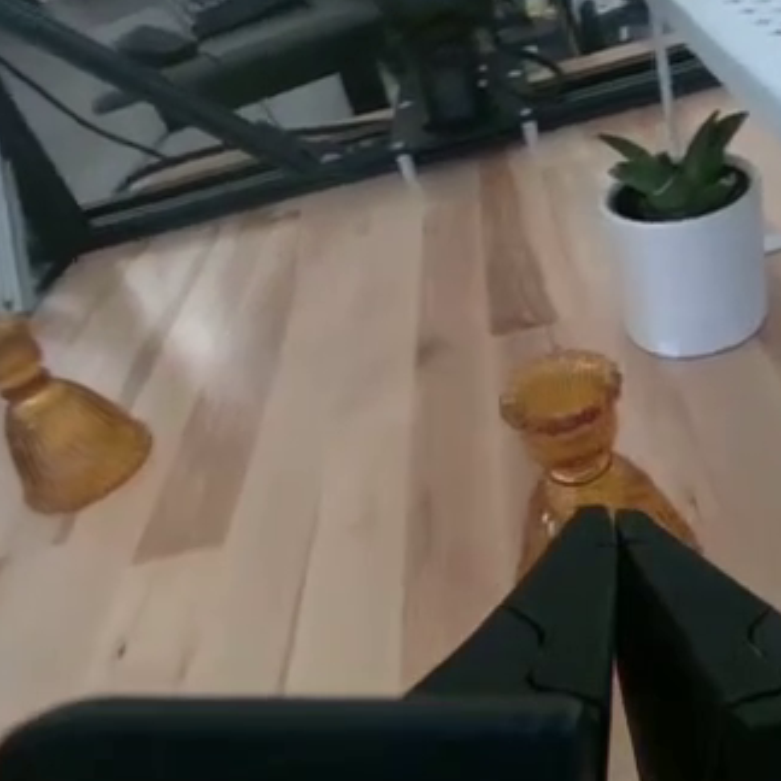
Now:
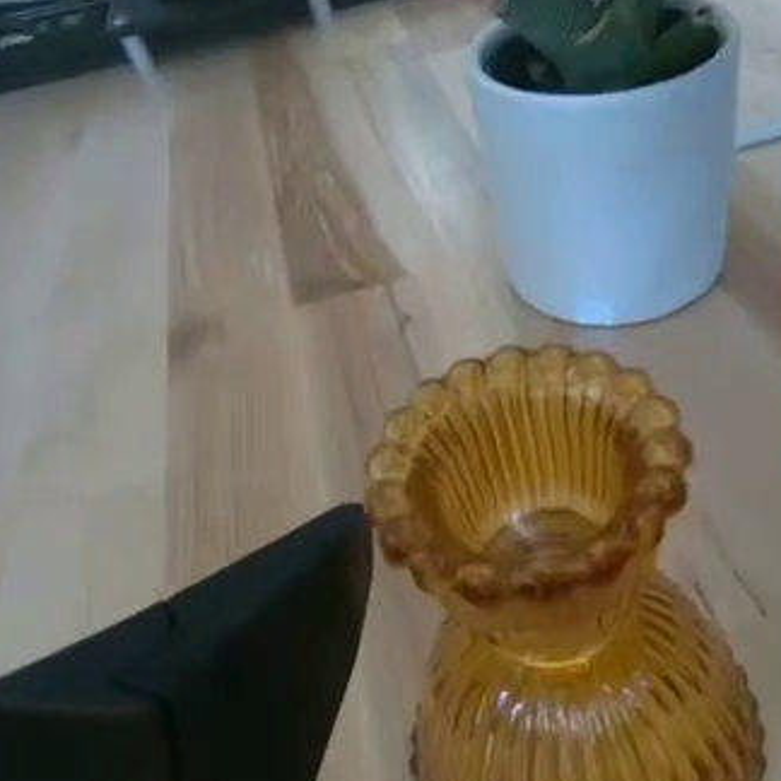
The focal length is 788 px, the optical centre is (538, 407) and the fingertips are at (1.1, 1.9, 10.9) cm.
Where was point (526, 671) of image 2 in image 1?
[557, 484]
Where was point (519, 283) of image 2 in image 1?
[629, 328]
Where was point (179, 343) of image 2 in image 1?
[422, 353]
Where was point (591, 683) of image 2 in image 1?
[590, 492]
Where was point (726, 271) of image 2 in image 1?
[763, 327]
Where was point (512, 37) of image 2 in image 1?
[625, 187]
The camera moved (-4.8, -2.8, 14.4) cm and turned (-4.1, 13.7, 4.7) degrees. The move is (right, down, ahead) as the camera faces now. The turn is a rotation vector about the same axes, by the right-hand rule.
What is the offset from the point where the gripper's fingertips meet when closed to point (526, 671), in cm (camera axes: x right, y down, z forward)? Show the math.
Match in image 1: (557, 484)
Lens distortion: small
Without the rotation = (557, 484) rotated by (4.1, -13.7, -4.7) degrees = (371, 434)
Disparity in y = 434 − 671 = -237 px
Pixels from centre = 434 − 407 = 27 px
Depth = (focal length × move down − pixels from centre × move ahead) / disparity = (788 × (-2.8) − 27 × 14.4) / (-237) = (-2206.4 − 388.8) / (-237) = -2595.2 / (-237) = 11.0 cm
Right of the camera = (x − centre x) × depth / focal length = (526 − 538) × 11.0 / 788 = -0.2 cm
Down from the camera = (y − centre y) × depth / focal length = (671 − 407) × 11.0 / 788 = 3.7 cm
Offset = (right, down, depth) − fingertips = (-0.2, 3.7, 11.0) − (1.1, 1.9, 10.9) = (-1.3, 1.8, 0.1) cm
Would closing now pinch that exact spot? maybe
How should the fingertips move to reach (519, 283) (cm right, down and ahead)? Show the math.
Match in image 1: (629, 328)
Lens distortion: small
Without the rotation = (629, 328) rotated by (4.1, -13.7, -4.7) degrees = (431, 271)
Disparity in x = 431 − 519 = -88 px
Pixels from centre = 431 − 538 = -107 px
Depth = (focal length × move right − pixels from centre × move ahead) / disparity = (788 × (-4.8) − (-107) × 14.4) / (-88) = (-3782.4 − (-1540.8)) / (-88) = -2241.6 / (-88) = 25.5 cm
Right of the camera = (x − centre x) × depth / focal length = (519 − 538) × 25.5 / 788 = -0.6 cm
Down from the camera = (y − centre y) × depth / focal length = (283 − 407) × 25.5 / 788 = -4.0 cm
Offset = (right, down, depth) − fingertips = (-0.6, -4.0, 25.5) − (1.1, 1.9, 10.9) = (-1.7, -5.9, 14.6) cm
Would closing now pinch that exact spot? no
